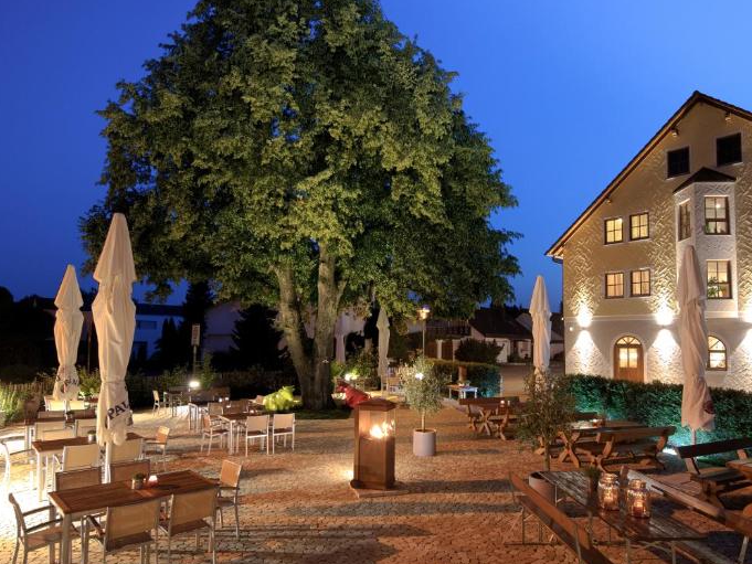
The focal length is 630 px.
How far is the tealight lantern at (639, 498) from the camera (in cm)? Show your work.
Opposite edges: (636, 478), (638, 518)
True span ≈ 40.1 cm
Apparent span = √((638 − 636)² + (518 − 478)²) = 40 px
Depth = focal length × true span / apparent span = 630 × 40.1 / 40 = 631.6 cm
